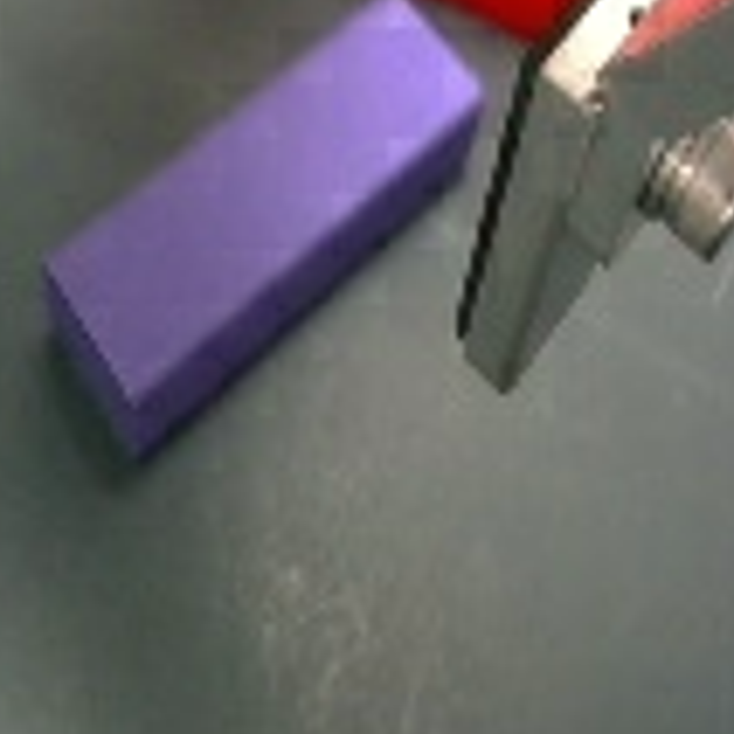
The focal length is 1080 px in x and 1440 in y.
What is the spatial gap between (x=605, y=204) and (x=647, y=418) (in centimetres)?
13.6

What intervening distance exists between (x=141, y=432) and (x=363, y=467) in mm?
47

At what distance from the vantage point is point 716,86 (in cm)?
10.3

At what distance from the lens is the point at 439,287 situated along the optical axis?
25.3cm

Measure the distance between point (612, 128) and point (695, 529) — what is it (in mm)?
140

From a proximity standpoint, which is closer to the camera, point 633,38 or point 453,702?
point 633,38

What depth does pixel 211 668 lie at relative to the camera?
21.0 centimetres

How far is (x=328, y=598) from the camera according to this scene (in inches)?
8.65

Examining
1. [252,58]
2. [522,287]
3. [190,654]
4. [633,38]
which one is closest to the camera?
[633,38]

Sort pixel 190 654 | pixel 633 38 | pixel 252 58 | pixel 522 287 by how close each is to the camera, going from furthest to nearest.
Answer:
pixel 252 58 > pixel 190 654 > pixel 522 287 > pixel 633 38

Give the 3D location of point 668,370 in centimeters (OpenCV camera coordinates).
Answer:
(6.6, 0.0, 25.3)

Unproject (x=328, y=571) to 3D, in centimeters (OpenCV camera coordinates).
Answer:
(-0.8, 3.1, 22.2)

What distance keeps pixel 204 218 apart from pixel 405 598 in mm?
71

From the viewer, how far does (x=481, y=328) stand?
139 millimetres

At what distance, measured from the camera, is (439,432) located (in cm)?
23.8

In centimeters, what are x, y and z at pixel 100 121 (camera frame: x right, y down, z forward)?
(-6.5, -4.5, 25.6)

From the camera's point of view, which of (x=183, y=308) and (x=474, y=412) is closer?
(x=183, y=308)

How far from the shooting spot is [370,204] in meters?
0.236

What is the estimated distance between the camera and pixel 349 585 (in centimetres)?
22.1

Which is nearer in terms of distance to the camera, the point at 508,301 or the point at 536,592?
the point at 508,301

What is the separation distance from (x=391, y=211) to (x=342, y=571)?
6.3cm

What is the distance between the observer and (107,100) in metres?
0.259
